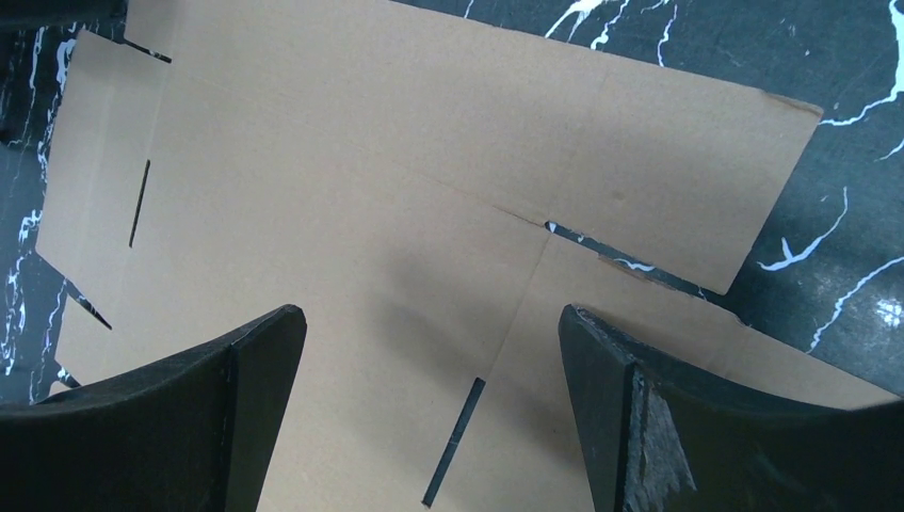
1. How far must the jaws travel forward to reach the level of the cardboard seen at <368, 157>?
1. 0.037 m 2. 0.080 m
2.
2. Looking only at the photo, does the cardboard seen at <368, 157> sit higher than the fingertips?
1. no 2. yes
2.
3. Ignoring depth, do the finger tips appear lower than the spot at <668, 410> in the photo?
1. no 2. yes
1.
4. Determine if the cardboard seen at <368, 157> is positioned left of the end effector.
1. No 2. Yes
2.
